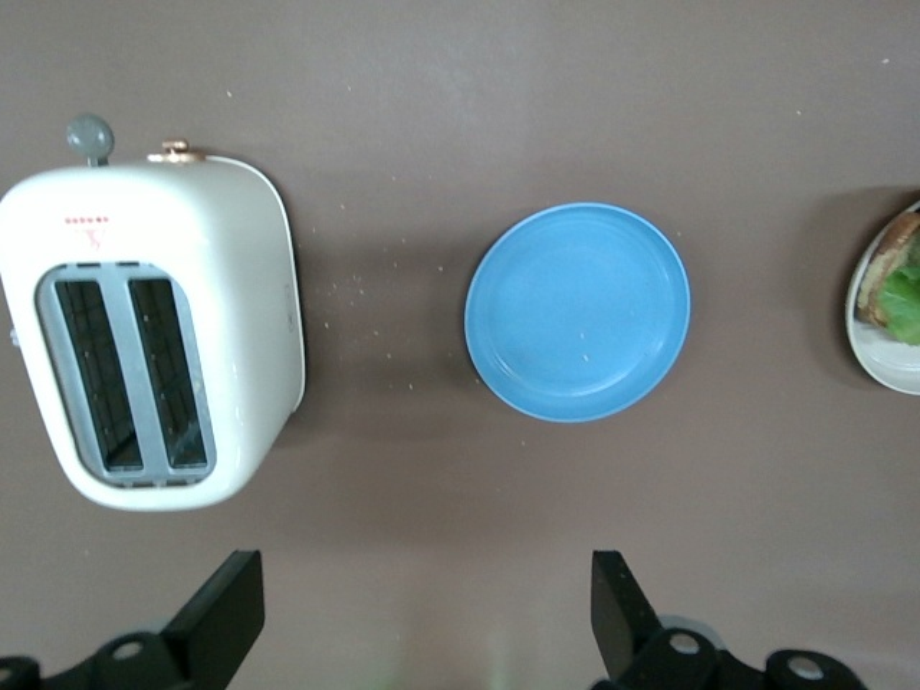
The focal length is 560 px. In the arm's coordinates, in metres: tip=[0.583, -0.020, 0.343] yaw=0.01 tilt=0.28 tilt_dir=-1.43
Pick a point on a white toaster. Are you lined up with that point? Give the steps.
White toaster: at (148, 269)
Going straight down, the gripper lands at: (436, 278)
Gap right in the image: about -0.164 m
Gap up in the image: about 0.049 m
Image right, in the arm's axes = (cos(yaw), sin(yaw)) = (cos(0.01), sin(0.01)) = (1.000, 0.010)
Image up, in the arm's axes = (-sin(yaw), cos(yaw)) = (-0.010, 1.000)
Move = gap right * image right + gap up * image up = -0.164 * (1.000, 0.010) + 0.049 * (-0.010, 1.000) = (-0.164, 0.047) m
Target = tip + move = (0.583, -0.020) + (-0.164, 0.047) = (0.419, 0.027) m
Length of the move = sqrt((-0.164)^2 + 0.047^2) = 0.171 m
Lined up (within 0.02 m)? 0.171 >= 0.02, so no
